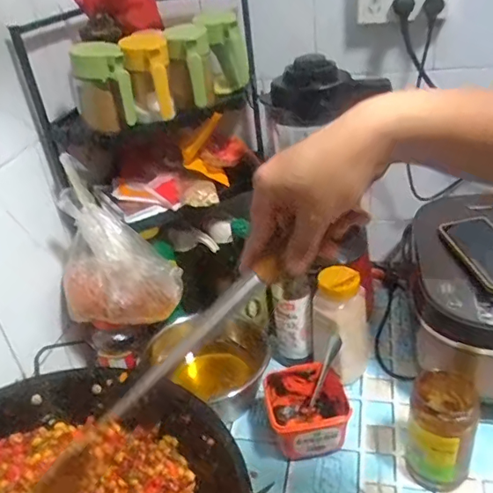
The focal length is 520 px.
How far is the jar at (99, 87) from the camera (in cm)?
73.0
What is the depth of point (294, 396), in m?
0.715
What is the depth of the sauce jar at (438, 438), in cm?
68.4
